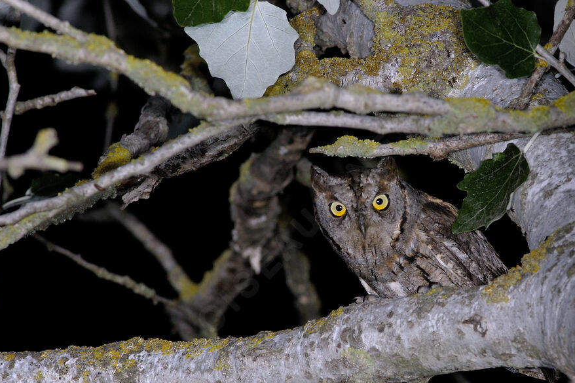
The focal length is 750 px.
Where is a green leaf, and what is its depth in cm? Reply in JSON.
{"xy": [490, 189], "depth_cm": 49.4}
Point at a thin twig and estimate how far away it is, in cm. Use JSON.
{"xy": [4, 124], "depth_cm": 57.1}
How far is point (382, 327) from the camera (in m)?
0.477
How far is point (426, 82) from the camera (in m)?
0.575
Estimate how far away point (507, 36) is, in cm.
49.2
